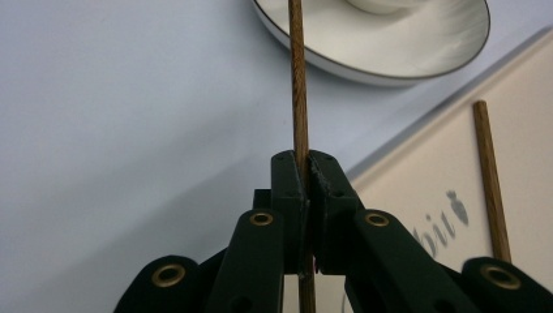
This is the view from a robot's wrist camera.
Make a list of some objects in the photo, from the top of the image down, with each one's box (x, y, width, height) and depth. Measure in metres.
- white saucer: [253, 0, 237, 86]; 0.211 m
- beige placemat: [353, 31, 200, 259]; 0.169 m

